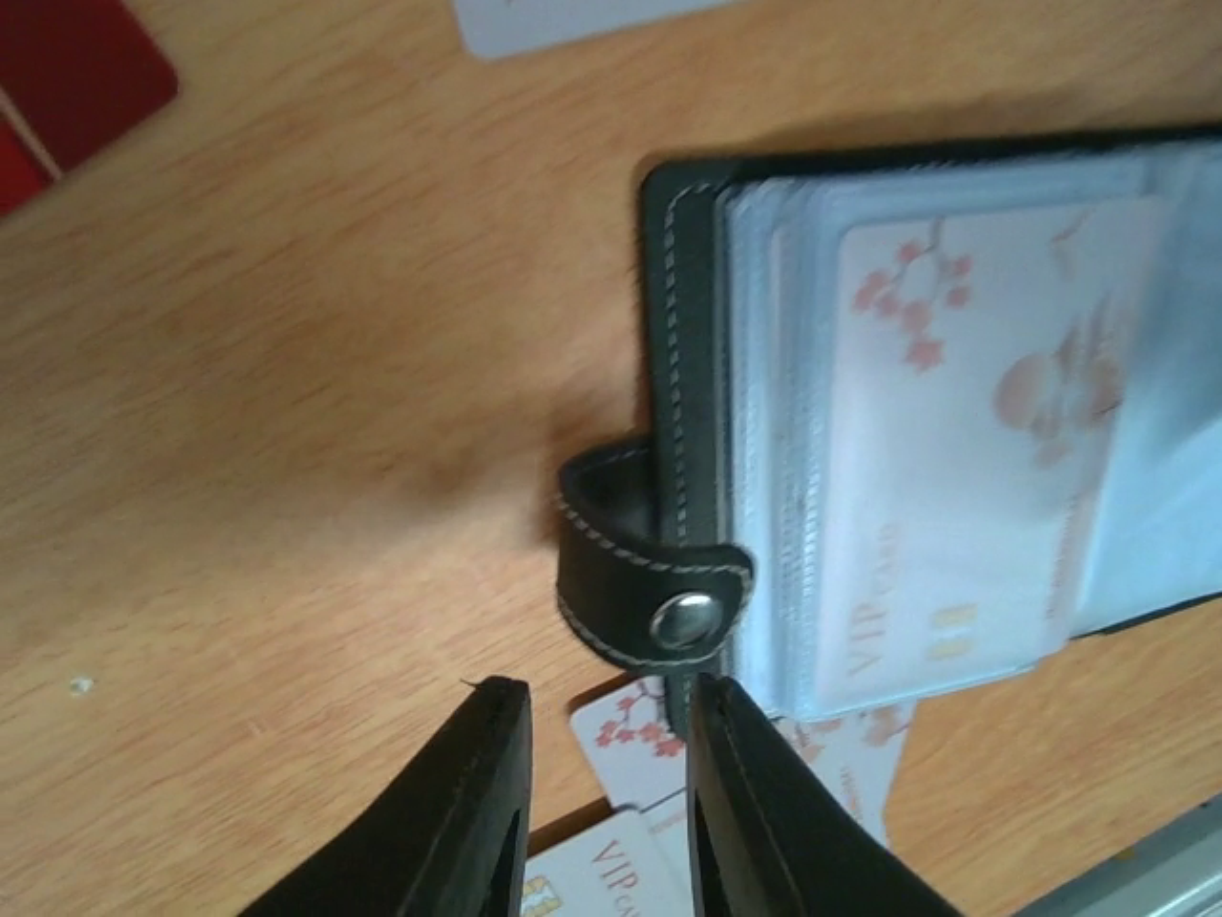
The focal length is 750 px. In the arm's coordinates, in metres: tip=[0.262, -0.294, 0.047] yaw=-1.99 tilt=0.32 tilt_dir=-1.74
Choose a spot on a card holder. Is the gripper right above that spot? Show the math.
Card holder: pixel (753, 239)
Where the gripper would land: (582, 656)
Offset right in the image ≈ 0.028 m
Offset up in the image ≈ 0.056 m
Image right, in the arm's axes = (cos(yaw), sin(yaw)) = (cos(-1.99), sin(-1.99)) = (-0.407, -0.913)
Image up, in the arm's axes = (-sin(yaw), cos(yaw)) = (0.913, -0.407)
Move = offset right × image right + offset up × image up = 0.028 × (-0.407, -0.913) + 0.056 × (0.913, -0.407) = (0.040, -0.048) m
New position = tip + move = (0.262, -0.294) + (0.040, -0.048) = (0.302, -0.342) m
Distance to move = √(0.040² + (-0.048)²) = 0.062 m
Lined up (within 0.02 m)? 0.062 ≥ 0.02, so no
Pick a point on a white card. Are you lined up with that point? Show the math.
White card: pixel (499, 27)
Where the gripper would land: (582, 656)
Offset right in the image ≈ -0.005 m
Offset up in the image ≈ 0.082 m
Image right, in the arm's axes = (cos(yaw), sin(yaw)) = (cos(-1.99), sin(-1.99)) = (-0.407, -0.913)
Image up, in the arm's axes = (-sin(yaw), cos(yaw)) = (0.913, -0.407)
Move = offset right × image right + offset up × image up = -0.005 × (-0.407, -0.913) + 0.082 × (0.913, -0.407) = (0.077, -0.029) m
New position = tip + move = (0.262, -0.294) + (0.077, -0.029) = (0.339, -0.323) m
Distance to move = √(0.077² + (-0.029)²) = 0.082 m
Lined up (within 0.02 m)? 0.082 ≥ 0.02, so no
